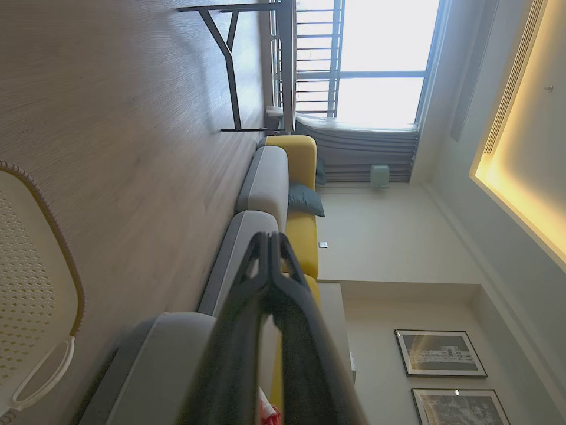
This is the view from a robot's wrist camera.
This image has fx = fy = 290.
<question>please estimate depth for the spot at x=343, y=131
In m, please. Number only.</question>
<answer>3.70</answer>
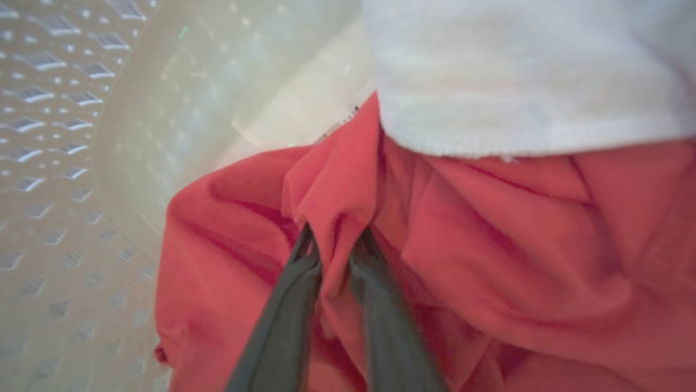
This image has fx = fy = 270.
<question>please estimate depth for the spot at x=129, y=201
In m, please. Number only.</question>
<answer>0.13</answer>
